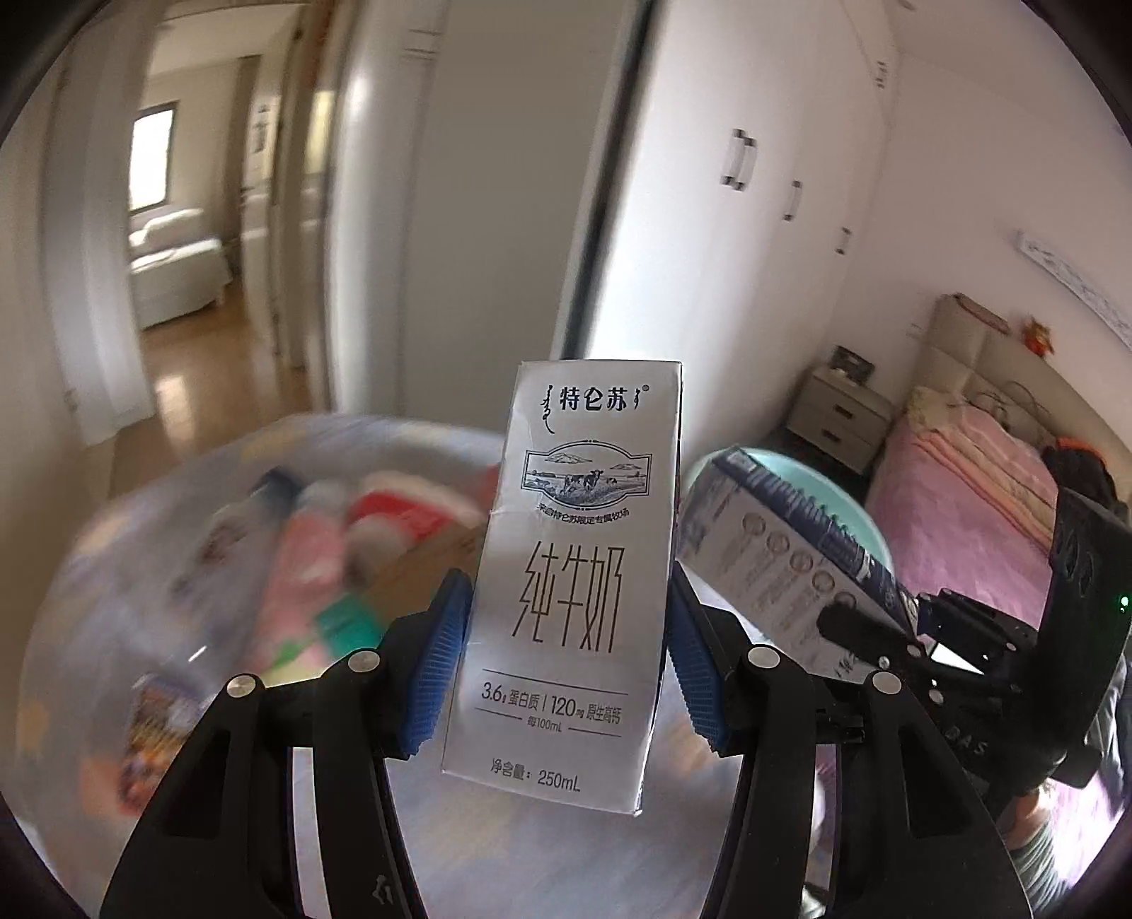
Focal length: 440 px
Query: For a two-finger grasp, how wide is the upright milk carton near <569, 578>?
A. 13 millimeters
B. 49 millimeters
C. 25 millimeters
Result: B.
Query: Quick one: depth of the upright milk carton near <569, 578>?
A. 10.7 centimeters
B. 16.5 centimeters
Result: A.
